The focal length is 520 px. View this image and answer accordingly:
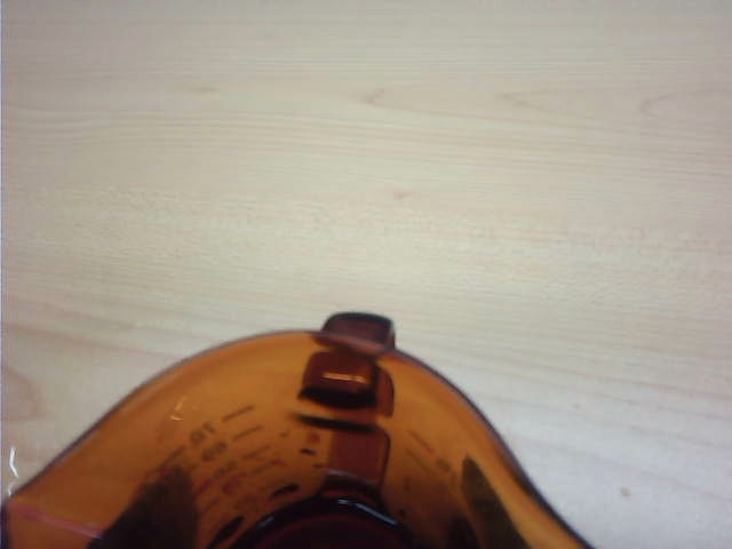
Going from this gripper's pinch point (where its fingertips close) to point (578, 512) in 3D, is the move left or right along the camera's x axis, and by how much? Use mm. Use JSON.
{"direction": "right", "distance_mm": 55}

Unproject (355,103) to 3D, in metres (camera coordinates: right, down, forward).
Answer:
(-0.009, -0.084, 0.260)

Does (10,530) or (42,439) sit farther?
(42,439)

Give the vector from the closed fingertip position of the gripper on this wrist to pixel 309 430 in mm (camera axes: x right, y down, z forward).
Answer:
(-2, -11, -8)

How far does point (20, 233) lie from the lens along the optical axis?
0.669 ft

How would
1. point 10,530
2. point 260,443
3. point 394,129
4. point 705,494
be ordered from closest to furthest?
point 10,530 < point 260,443 < point 705,494 < point 394,129

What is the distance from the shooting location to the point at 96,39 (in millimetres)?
348

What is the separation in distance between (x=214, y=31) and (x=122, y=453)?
0.336m

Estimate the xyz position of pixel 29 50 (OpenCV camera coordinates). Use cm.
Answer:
(-22.7, -14.7, 34.3)

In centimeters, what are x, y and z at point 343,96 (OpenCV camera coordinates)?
(-1.5, -9.0, 26.6)

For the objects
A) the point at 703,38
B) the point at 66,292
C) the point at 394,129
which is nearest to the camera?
the point at 66,292

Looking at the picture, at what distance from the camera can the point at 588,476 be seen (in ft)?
0.402

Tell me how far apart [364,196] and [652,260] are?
0.104 metres

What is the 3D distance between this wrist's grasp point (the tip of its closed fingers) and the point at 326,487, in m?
0.005

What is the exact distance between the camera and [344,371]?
0.083 m

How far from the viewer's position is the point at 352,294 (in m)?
0.169

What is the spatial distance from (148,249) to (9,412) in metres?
0.069

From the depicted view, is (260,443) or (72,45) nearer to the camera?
(260,443)

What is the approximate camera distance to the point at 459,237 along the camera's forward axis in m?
0.184

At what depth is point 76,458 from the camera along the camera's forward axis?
68 mm

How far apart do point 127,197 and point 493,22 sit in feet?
0.782

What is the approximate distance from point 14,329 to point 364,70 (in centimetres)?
20.7

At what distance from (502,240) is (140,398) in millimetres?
135

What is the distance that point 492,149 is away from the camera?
22.3 cm

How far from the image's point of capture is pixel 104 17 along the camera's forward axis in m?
0.380

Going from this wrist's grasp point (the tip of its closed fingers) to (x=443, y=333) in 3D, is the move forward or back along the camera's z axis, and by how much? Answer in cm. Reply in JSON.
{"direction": "forward", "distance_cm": 5.9}

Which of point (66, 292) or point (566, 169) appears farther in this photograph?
point (566, 169)
